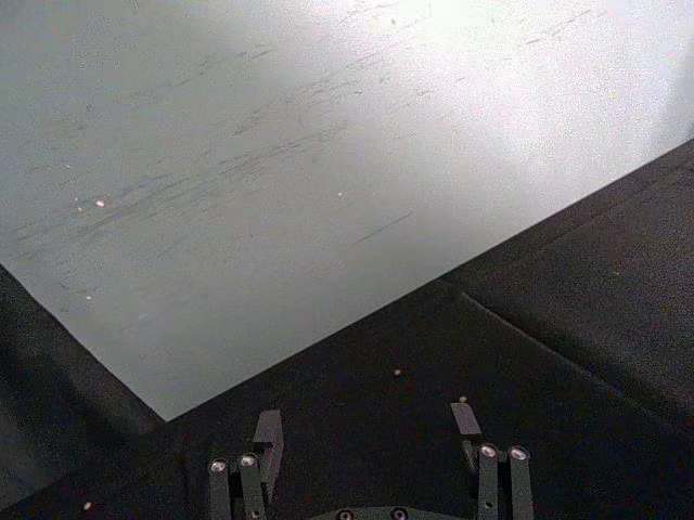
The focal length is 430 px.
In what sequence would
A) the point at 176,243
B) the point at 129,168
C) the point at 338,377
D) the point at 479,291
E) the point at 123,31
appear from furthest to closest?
1. the point at 176,243
2. the point at 129,168
3. the point at 123,31
4. the point at 479,291
5. the point at 338,377

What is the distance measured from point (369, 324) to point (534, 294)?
0.154 metres

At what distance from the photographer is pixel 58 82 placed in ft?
1.756

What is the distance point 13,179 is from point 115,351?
11.24 inches

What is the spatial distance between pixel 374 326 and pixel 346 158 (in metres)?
0.354

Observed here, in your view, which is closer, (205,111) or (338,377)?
(338,377)

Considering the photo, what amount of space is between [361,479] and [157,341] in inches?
20.20

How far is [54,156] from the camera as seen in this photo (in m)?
0.558

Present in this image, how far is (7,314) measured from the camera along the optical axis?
51.2cm

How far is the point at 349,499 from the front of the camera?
0.891ft

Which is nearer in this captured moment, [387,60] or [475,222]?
[387,60]

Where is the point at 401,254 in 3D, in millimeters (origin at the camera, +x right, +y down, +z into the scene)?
(96, 1, 781)

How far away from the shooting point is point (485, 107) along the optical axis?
74.1cm

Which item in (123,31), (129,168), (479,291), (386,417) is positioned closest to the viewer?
(386,417)

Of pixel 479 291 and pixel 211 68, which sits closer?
pixel 479 291

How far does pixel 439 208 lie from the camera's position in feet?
2.548

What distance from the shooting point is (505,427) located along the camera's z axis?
27.7 cm

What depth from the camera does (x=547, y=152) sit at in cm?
81.6

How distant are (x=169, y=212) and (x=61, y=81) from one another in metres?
0.208

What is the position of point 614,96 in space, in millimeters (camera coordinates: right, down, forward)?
(520, -307, 828)

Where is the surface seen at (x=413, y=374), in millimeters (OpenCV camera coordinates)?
(52, 97, 343)

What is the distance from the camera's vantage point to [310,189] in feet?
2.245

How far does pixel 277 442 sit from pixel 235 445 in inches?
8.02
